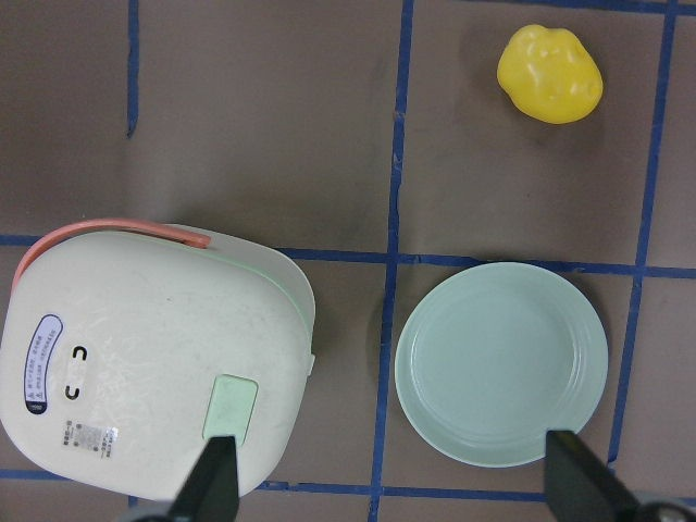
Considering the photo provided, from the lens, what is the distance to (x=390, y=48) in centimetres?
45.3

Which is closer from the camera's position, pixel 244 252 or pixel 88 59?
pixel 244 252

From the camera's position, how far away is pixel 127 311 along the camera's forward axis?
29.5 centimetres

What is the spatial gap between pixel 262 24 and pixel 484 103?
21.3 cm

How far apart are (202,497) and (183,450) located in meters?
0.214

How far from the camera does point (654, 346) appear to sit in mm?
493

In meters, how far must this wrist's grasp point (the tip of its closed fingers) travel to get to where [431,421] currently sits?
0.347

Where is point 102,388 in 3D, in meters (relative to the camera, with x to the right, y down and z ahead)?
(-0.150, 0.078, 0.298)

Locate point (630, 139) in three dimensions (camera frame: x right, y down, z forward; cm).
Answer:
(25.6, -11.0, 46.5)

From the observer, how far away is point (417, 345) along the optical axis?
0.476 m

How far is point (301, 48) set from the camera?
45.3 centimetres

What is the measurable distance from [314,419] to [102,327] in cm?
26.2

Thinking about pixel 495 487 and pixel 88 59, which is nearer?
pixel 88 59

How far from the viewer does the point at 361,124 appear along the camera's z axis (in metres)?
0.462

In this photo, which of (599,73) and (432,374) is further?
(432,374)

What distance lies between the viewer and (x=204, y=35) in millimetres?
451

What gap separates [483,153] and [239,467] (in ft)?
1.096

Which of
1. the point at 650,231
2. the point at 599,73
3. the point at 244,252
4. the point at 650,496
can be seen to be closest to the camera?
the point at 244,252

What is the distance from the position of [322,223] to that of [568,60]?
0.824ft

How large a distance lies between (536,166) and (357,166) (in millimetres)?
167

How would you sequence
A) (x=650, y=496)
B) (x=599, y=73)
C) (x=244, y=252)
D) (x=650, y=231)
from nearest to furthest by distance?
(x=244, y=252), (x=599, y=73), (x=650, y=231), (x=650, y=496)

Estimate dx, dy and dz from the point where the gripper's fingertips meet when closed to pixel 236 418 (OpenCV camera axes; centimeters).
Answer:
(-8.2, 3.7, 14.4)

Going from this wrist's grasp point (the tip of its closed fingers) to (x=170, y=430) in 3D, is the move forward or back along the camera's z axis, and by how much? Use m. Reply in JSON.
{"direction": "forward", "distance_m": 0.143}

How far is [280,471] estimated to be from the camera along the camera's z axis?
0.509m

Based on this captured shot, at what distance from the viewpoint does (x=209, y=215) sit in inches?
18.61

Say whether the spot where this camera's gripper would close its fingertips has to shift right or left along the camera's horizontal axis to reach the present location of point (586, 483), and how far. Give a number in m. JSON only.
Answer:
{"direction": "right", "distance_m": 0.045}

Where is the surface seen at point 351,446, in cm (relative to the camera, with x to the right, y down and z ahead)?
(-0.3, 19.0, 50.6)
